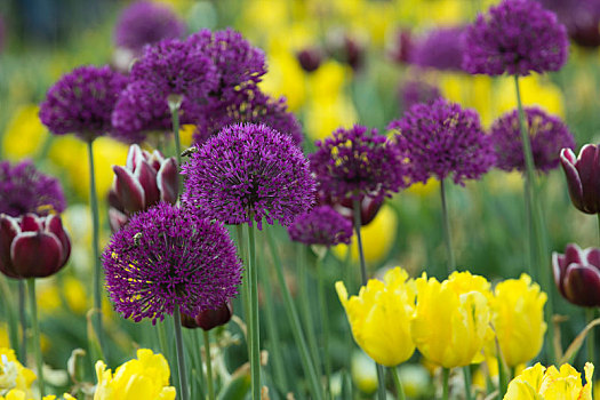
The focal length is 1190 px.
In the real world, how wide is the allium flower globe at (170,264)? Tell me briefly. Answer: roughly 8.8 cm
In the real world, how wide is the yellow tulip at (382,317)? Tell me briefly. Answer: roughly 6.2 cm
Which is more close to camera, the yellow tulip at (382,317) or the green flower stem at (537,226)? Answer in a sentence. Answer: The yellow tulip is nearer.
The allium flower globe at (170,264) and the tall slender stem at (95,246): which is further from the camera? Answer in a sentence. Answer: That's the tall slender stem.
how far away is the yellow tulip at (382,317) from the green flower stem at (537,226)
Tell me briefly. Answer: Roughly 24.9 cm in a straight line.
